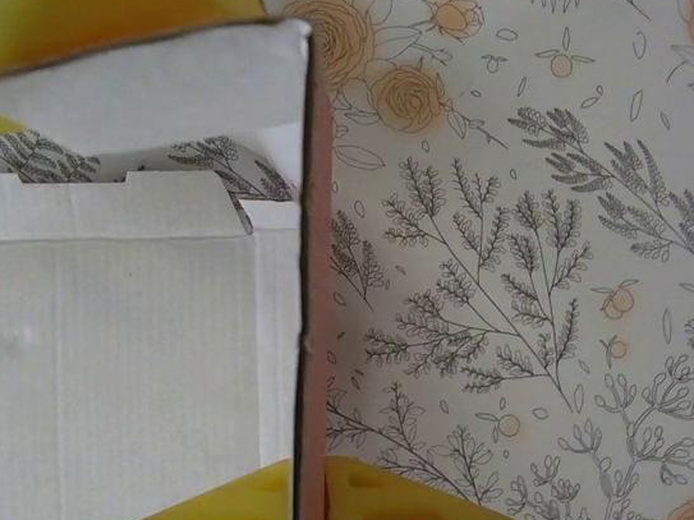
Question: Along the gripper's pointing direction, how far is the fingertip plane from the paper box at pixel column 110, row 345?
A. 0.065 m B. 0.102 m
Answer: B. 0.102 m

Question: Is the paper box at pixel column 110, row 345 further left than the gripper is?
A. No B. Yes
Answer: B. Yes

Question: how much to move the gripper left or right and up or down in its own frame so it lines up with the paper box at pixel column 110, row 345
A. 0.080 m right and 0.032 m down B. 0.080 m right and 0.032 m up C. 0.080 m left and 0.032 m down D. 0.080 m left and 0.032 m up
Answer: C. 0.080 m left and 0.032 m down

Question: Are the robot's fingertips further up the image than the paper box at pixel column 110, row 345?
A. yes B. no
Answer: B. no

